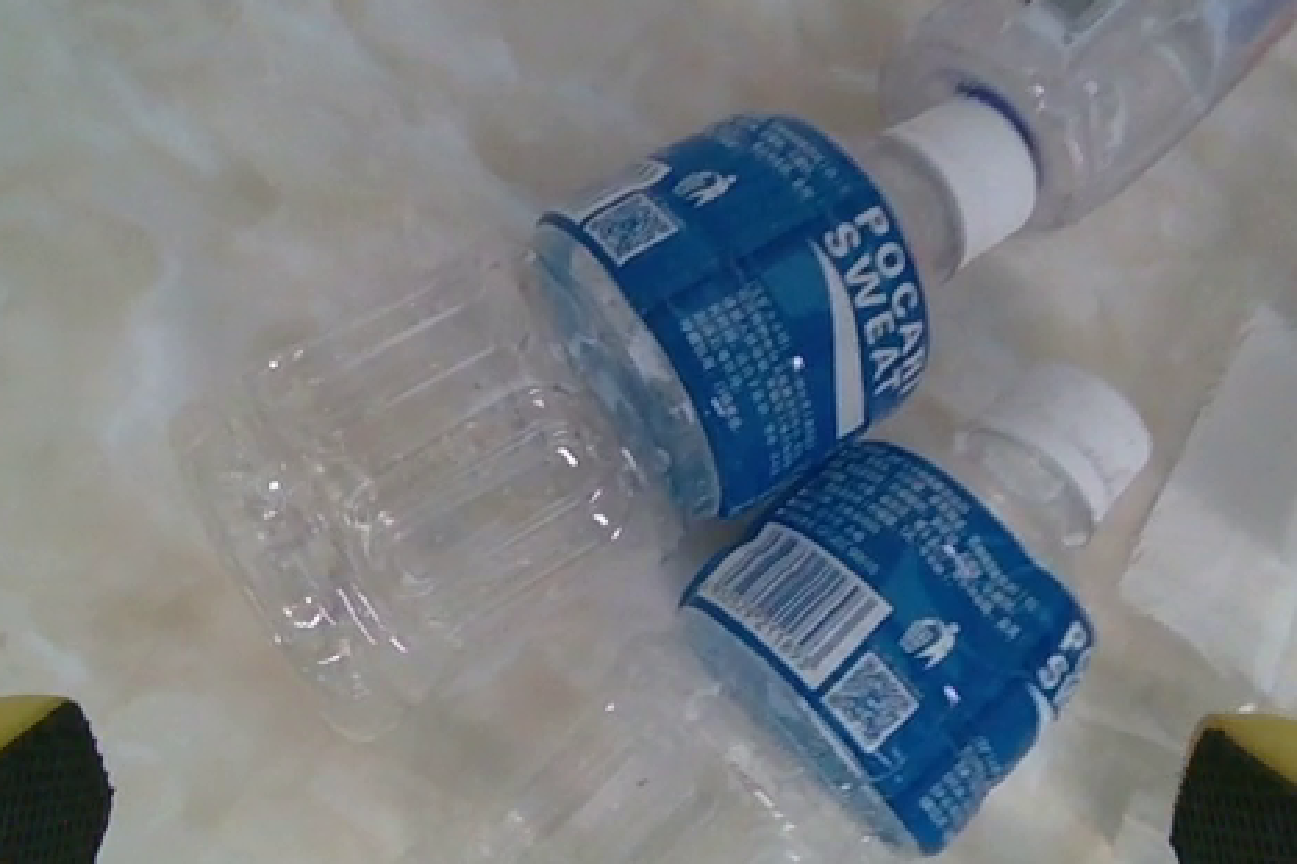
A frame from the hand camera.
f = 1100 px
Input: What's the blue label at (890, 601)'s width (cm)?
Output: 5.9 centimetres
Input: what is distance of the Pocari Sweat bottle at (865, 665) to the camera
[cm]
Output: 17.4 centimetres
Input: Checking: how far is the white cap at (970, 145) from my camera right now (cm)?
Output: 20.6 centimetres
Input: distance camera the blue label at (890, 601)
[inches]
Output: 7.0 inches
